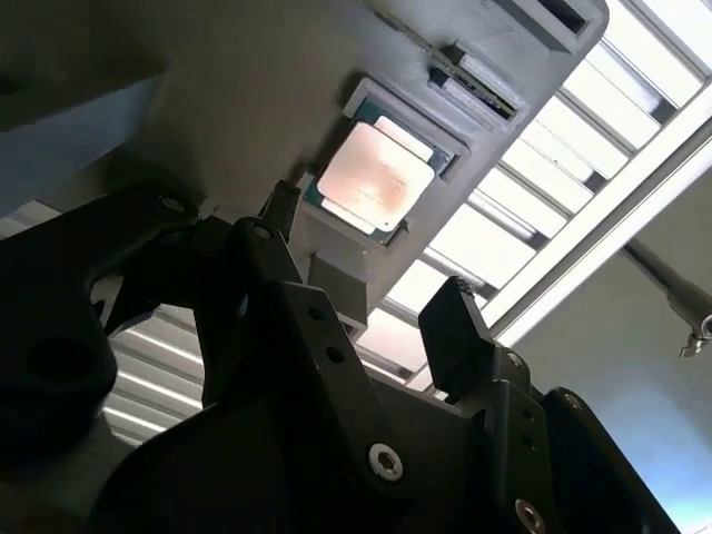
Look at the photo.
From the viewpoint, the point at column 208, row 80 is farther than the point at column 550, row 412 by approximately 0.079 m.
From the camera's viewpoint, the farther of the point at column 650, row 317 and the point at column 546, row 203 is the point at column 650, row 317.
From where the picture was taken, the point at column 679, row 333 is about 1.354 m away.
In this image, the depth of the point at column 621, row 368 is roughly 1.443 m.
